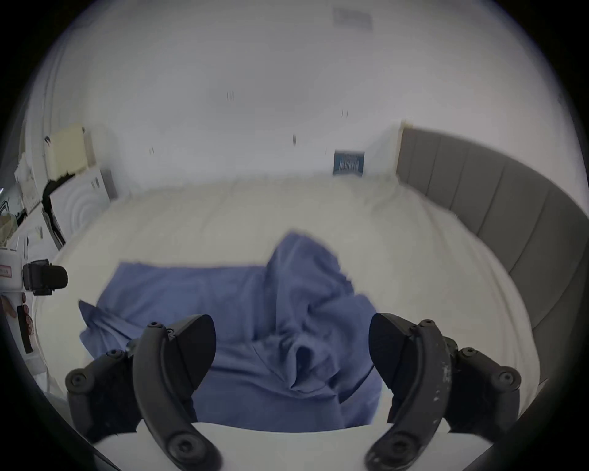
From this vantage point, how far off is the spot at pixel [166, 306]? Reply in plain English. Roughly 25.2 cm.
The spot at pixel [305, 228] — depth? Reply in plain English. Depth: 44.3 cm.
Could you estimate how far the spot at pixel [322, 302] is from the camera? Reply in plain English. The spot at pixel [322, 302] sits about 25.6 cm away.
Looking at this photo, what's the depth of the spot at pixel [306, 135]? Reply in plain English. Estimated at 84.9 cm.
So how far away from us is the spot at pixel [274, 152] in this picture? Reply in plain English. Looks like 90.4 cm.
Do you think the spot at pixel [224, 334] or the spot at pixel [393, 284] is closer to the camera? Reply in plain English. The spot at pixel [224, 334] is the nearer one.
